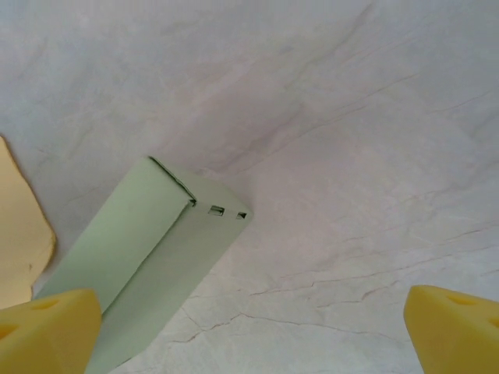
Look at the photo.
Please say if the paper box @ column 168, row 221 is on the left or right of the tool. Left, that's it.
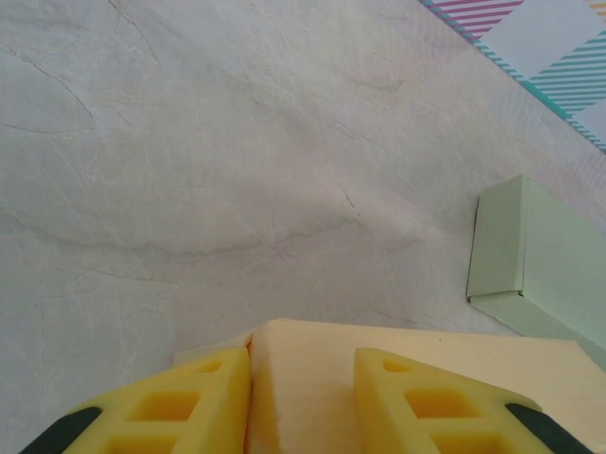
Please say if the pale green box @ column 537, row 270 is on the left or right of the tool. Right, that's it.
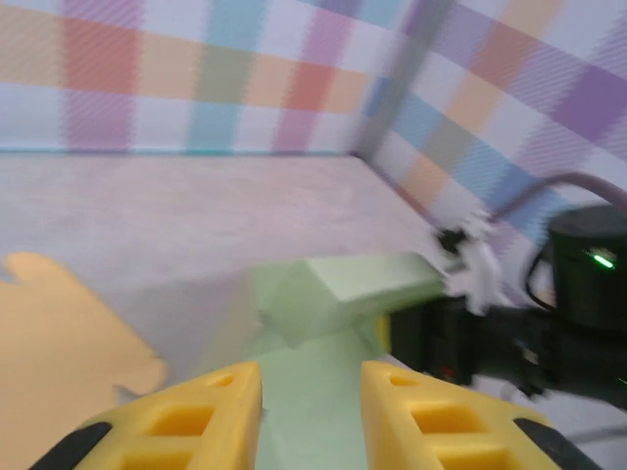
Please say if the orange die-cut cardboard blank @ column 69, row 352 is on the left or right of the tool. Left, that's it.
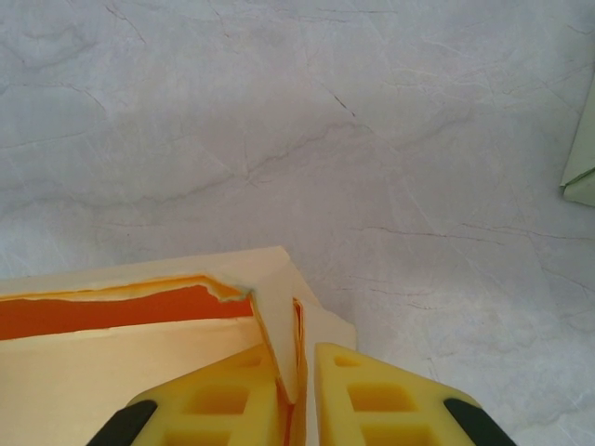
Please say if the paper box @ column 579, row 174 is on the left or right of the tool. Right, that's it.
